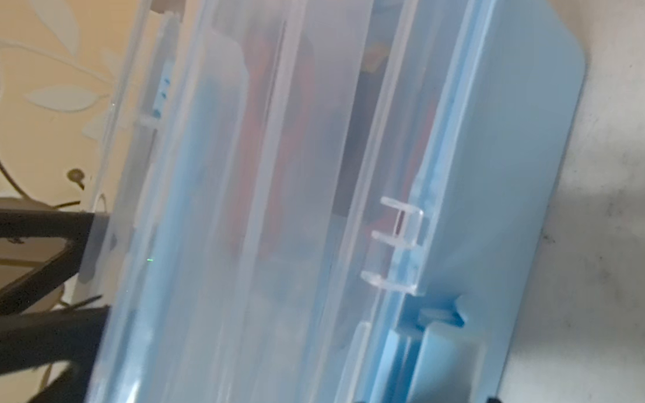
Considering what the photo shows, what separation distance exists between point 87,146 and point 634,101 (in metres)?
0.68

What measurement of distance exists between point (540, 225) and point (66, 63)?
0.67m

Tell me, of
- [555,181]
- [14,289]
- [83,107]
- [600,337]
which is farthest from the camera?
[83,107]

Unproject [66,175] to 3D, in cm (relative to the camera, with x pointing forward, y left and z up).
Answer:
(63.0, 33.4, 3.3)

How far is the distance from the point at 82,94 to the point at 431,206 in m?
0.66

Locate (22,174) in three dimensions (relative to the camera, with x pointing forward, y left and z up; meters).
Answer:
(0.609, 0.372, 0.031)

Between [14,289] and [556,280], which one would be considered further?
[14,289]

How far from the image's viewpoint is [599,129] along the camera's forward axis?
0.400 ft

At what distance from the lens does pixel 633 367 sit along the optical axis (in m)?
0.10

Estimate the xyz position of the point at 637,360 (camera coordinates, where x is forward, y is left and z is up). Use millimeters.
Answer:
(100, -95, -45)

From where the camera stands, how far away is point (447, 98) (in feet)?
0.31

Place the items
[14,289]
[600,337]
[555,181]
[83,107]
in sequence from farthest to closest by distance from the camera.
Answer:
[83,107] → [14,289] → [555,181] → [600,337]

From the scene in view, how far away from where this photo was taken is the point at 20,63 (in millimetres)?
606

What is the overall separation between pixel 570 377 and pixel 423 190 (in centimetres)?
8.3

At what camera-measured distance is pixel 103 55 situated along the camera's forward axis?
64.5 centimetres

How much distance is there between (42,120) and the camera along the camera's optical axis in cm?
61.8

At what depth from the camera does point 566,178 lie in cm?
13.0

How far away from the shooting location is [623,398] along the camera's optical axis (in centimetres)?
10.2

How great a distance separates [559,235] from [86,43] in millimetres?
681

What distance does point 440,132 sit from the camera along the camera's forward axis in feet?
0.31

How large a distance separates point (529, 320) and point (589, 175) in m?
0.05

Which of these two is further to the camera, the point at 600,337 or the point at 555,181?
the point at 555,181

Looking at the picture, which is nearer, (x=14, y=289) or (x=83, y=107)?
(x=14, y=289)
